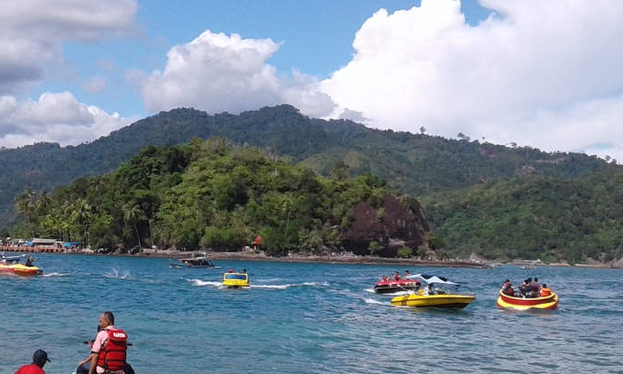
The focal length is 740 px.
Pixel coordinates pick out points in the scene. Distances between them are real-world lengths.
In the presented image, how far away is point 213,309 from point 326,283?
3106 centimetres

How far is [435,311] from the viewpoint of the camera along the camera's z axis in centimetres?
3718

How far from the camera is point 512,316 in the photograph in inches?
1526

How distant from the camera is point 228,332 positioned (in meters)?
26.3

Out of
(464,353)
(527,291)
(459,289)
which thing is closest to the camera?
(464,353)

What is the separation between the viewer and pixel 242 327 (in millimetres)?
28408

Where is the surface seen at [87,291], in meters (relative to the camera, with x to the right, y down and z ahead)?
(-13.89, 6.51, 44.63)

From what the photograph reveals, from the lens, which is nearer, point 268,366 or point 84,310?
point 268,366

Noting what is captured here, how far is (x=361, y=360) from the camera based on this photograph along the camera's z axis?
21.0m

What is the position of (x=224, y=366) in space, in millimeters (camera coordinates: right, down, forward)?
(-2253, 4608, 18796)

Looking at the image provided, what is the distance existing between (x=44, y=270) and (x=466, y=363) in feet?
188

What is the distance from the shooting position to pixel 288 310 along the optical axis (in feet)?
121

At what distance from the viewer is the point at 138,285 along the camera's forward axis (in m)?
54.7

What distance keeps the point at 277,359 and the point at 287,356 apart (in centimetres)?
64

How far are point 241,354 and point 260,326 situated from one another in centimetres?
803

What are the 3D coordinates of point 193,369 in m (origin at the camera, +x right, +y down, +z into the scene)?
(-2.90, 4.50, 17.92)

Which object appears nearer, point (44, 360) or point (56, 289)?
point (44, 360)

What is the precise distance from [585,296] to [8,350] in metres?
52.7

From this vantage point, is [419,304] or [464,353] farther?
[419,304]

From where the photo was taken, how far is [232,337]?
25044mm

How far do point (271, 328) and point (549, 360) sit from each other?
10.3 meters

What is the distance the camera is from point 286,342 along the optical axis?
24.2 m

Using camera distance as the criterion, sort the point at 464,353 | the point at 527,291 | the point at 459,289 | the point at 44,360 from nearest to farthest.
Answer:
the point at 44,360
the point at 464,353
the point at 527,291
the point at 459,289
